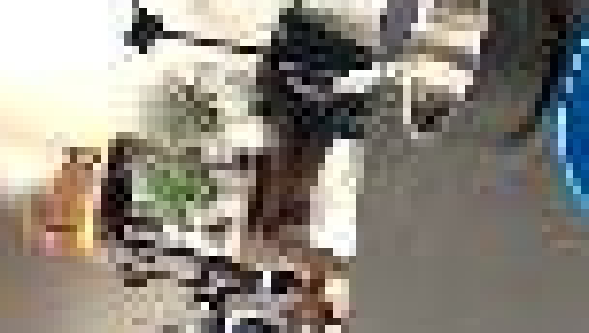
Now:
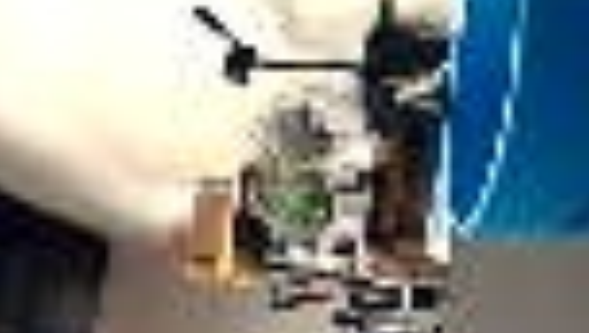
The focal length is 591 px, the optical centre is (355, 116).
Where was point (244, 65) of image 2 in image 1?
[148, 35]
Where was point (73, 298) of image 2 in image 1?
out of view
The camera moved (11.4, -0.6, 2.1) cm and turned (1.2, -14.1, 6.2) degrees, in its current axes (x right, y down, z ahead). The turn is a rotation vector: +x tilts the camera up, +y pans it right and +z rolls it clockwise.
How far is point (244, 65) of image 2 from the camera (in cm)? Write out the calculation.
Match in image 1: (148, 35)
Lens distortion: too large to triangulate
Depth by eye ≈ 148.7 cm
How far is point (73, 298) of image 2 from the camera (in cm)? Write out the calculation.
Match in image 1: out of view, so can't triangulate
Depth by eye ≈ 570.3 cm
